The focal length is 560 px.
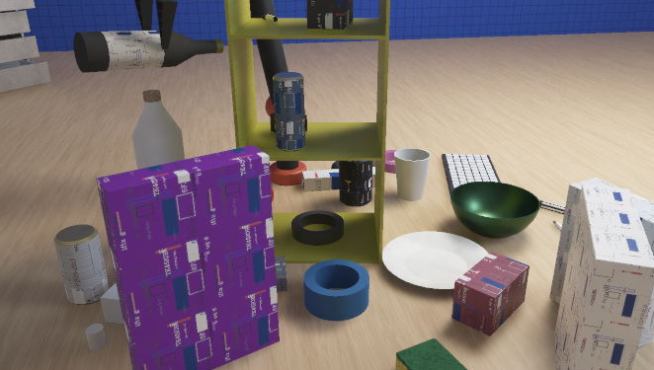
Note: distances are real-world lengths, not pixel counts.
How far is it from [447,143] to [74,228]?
107.2cm

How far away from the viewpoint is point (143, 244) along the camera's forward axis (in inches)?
27.04

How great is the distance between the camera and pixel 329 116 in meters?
1.92

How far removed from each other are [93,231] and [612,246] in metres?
0.77

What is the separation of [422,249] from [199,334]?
491 millimetres

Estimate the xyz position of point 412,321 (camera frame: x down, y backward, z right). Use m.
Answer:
(0.220, -0.903, 0.138)

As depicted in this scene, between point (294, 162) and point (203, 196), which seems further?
point (294, 162)

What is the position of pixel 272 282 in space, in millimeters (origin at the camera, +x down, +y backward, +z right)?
(141, -817, -79)

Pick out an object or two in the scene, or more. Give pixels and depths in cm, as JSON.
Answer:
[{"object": "box", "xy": [193, 262], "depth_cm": 73.3}]

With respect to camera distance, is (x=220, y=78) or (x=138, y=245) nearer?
(x=138, y=245)

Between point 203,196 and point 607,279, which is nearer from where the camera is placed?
point 607,279

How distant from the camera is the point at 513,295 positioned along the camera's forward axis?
0.89 meters

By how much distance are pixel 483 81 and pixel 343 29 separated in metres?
1.56

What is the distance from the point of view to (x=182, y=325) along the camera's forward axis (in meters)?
0.76

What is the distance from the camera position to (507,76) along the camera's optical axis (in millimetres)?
2441

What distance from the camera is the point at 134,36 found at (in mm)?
1121

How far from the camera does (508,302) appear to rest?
88.4cm

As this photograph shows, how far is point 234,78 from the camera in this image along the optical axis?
0.93 meters
